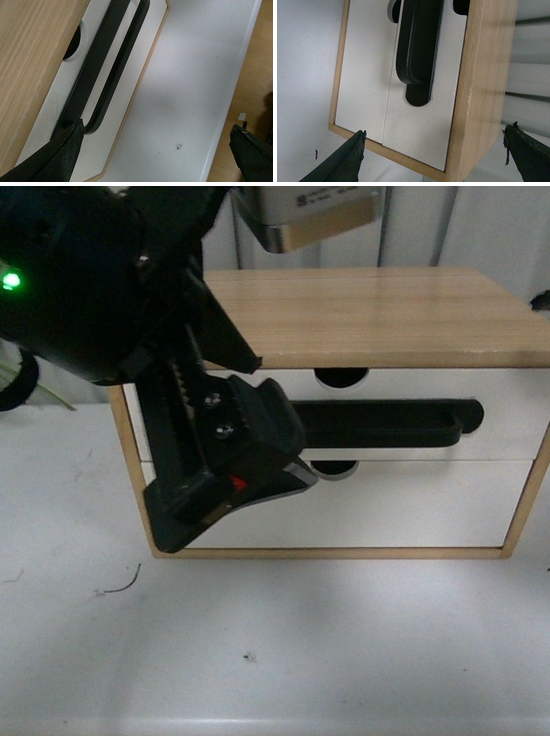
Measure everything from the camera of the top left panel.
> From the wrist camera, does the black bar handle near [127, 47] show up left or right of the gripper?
left
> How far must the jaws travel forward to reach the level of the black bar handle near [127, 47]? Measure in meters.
0.098 meters
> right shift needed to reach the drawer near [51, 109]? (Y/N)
N
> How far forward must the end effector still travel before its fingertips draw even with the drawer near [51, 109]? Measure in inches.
2.0 inches
